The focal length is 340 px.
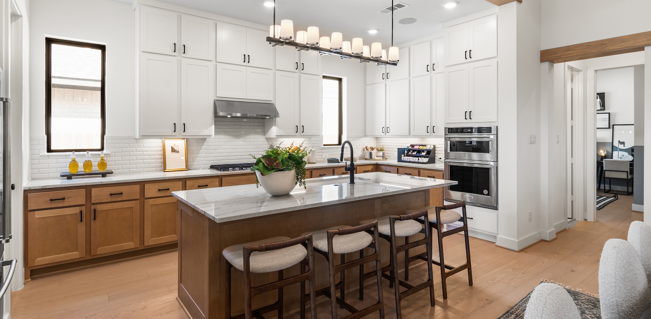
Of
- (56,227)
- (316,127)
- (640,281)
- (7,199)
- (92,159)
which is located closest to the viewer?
(640,281)

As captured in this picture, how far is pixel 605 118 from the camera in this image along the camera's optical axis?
8914 millimetres

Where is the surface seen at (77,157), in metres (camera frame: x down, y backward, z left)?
(-0.03, -4.08, 2.98)

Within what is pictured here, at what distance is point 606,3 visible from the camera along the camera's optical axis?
3975mm

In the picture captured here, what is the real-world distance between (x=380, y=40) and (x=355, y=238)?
4.51 metres

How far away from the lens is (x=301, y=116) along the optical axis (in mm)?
5602

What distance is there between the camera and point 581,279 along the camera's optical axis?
336 centimetres

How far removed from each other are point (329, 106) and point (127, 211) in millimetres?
3948

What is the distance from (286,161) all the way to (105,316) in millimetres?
1898

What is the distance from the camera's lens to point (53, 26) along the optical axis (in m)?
3.91

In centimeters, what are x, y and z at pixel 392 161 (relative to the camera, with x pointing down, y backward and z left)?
(4, -644, -128)

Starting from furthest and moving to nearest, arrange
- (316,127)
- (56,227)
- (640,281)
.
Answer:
(316,127) → (56,227) → (640,281)

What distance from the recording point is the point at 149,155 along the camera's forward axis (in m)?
4.59

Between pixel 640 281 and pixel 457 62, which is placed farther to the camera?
pixel 457 62

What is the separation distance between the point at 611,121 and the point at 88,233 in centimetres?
1145

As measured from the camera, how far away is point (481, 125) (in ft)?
15.1

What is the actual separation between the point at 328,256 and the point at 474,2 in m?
3.87

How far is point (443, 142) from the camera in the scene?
19.3 feet

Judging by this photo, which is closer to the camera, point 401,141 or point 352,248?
point 352,248

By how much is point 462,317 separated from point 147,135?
3983mm

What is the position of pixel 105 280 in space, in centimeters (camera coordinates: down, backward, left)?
(121, -339, 220)

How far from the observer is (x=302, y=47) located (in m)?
3.35

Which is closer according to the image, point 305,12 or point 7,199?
point 7,199
